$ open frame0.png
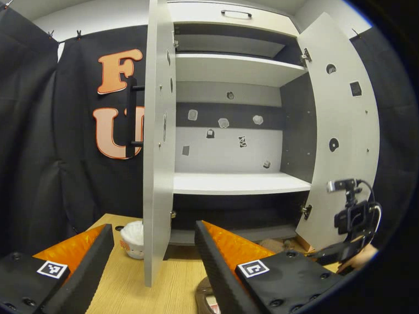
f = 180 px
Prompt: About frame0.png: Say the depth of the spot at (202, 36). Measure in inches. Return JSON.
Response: {"answer_in": 22.3}

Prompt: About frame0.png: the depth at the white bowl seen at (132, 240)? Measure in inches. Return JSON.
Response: {"answer_in": 18.6}

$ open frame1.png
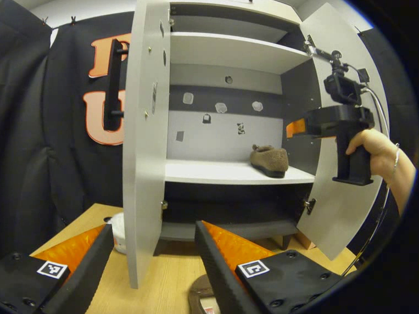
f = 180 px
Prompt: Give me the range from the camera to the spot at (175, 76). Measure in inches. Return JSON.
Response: {"answer_in": 23.9}

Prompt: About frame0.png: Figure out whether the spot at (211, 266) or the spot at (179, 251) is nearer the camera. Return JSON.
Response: {"answer": "spot at (211, 266)"}

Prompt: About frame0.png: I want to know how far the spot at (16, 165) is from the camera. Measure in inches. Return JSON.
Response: {"answer_in": 19.9}

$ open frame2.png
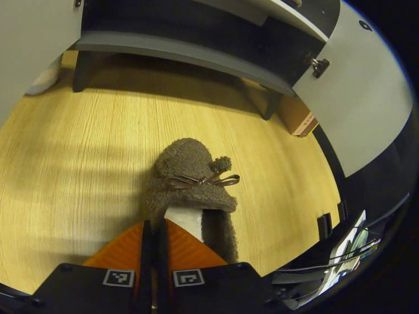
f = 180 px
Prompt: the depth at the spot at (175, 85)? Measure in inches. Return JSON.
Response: {"answer_in": 11.1}

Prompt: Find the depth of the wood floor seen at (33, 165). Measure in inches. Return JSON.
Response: {"answer_in": 4.6}

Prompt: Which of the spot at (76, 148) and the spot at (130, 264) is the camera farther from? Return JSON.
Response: {"answer": "spot at (76, 148)"}

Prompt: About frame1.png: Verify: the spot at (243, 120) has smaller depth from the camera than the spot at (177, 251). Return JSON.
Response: {"answer": false}

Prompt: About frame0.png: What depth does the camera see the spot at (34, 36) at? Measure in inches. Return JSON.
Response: {"answer_in": 17.6}

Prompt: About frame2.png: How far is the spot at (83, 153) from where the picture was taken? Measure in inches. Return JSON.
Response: {"answer_in": 6.1}

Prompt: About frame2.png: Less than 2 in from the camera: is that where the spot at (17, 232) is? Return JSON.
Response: {"answer": false}

